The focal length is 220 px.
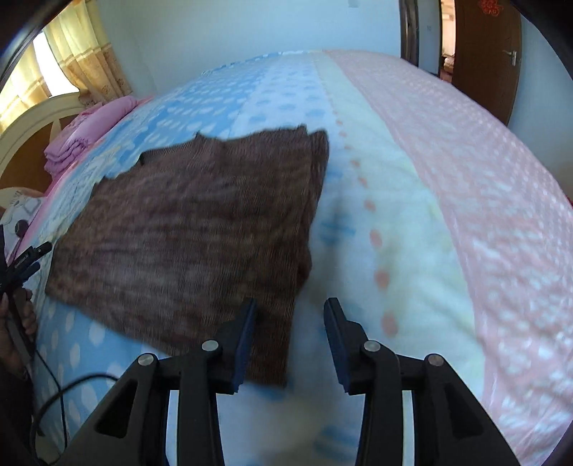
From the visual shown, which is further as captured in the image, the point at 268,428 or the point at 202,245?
the point at 202,245

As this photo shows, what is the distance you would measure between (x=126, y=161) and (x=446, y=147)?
0.569m

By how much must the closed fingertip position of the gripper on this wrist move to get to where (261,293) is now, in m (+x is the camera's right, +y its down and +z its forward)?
(-0.017, -0.009, 0.001)

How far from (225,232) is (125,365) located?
0.462 feet

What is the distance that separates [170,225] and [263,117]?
228mm

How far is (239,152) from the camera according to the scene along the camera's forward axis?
0.722 feet

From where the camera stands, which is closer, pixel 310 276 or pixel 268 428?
pixel 268 428

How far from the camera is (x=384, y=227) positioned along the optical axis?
0.156 meters

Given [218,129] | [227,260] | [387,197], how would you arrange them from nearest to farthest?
[227,260]
[387,197]
[218,129]

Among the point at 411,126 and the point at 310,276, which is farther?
the point at 411,126

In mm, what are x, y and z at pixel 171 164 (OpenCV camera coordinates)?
(-156, -109, 249)

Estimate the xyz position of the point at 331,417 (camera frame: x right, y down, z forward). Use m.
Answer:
(0.023, 0.093, 0.092)

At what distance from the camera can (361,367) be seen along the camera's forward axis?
63mm

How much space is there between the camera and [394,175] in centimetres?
18.6

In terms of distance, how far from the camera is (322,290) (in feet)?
0.451

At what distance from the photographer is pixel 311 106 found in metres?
0.297

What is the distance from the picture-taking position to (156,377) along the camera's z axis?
0.184ft

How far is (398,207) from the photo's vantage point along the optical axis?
6.47 inches

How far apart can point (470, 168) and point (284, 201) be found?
0.219 meters

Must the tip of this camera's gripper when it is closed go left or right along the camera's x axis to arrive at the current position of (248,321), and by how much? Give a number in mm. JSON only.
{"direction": "left", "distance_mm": 19}

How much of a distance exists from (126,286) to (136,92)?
2.196 m

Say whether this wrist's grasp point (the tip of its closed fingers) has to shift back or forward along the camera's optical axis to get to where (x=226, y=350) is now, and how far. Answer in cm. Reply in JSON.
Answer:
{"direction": "back", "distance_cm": 5.7}

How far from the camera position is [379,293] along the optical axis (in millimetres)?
130

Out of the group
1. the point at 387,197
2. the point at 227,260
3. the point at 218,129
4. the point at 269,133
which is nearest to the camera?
the point at 227,260

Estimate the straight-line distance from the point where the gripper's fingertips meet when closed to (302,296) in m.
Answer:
0.012

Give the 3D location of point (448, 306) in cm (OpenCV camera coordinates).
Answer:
(10.5, 3.9, 11.3)

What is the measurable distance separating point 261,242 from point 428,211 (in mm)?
138
